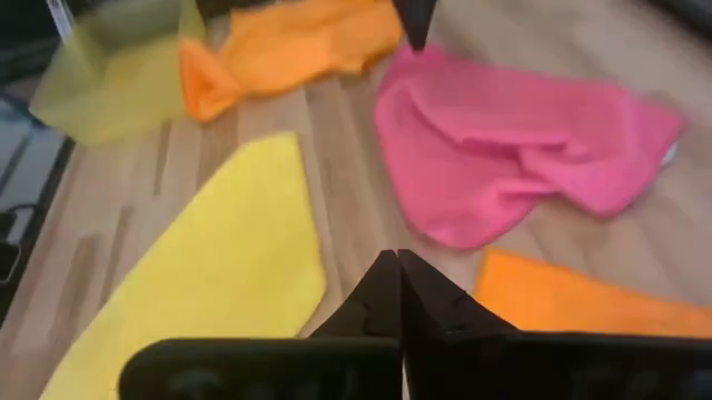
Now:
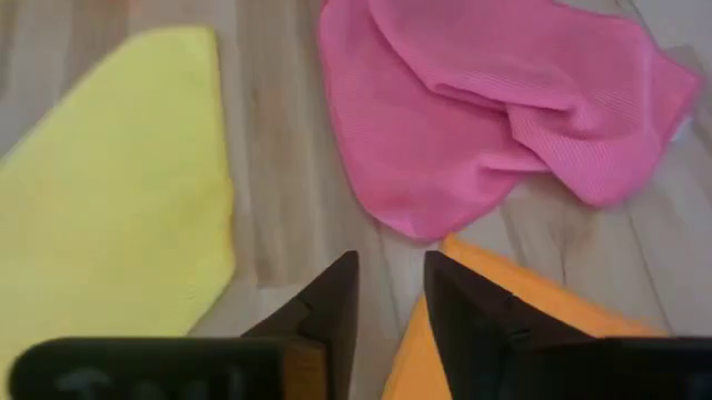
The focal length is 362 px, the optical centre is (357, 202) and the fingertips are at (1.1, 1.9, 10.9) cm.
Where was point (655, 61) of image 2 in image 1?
[640, 109]
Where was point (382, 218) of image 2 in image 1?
[429, 235]
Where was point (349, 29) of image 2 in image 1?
[396, 111]
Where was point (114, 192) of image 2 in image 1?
[235, 248]
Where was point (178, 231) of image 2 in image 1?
[283, 267]
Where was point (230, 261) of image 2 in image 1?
[323, 282]
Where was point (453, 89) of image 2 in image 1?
[475, 142]
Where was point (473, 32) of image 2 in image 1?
[485, 102]
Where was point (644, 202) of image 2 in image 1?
[650, 210]
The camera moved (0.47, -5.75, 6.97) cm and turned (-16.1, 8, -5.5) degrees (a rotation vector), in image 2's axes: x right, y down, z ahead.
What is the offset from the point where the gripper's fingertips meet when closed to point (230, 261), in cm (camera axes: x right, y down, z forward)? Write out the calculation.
Match in image 1: (323, 282)
Lens distortion: small
With the camera's turn undone = (323, 282) rotated by (16.1, -8, 5.5) degrees = (269, 174)
Parallax in y = 174 - 261 = -87 px
Pixels from centre = 174 - 202 = -28 px
Depth = (focal length × move down - pixels from centre × move ahead) / parallax = (362 × (-5.75) - (-28) × 6.97) / (-87) = (-2081.5 - (-195.16)) / (-87) = -1886.34 / (-87) = 21.7 cm
Right of the camera = (x - centre x) × depth / focal length = (230 - 357) × 21.7 / 362 = -7.6 cm
Down from the camera = (y - centre y) × depth / focal length = (261 - 202) × 21.7 / 362 = 3.5 cm
Offset = (right, down, depth) - fingertips = (-7.6, 3.5, 21.7) - (1.1, 1.9, 10.9) = (-8.7, 1.6, 10.8) cm
Between the fingers? no
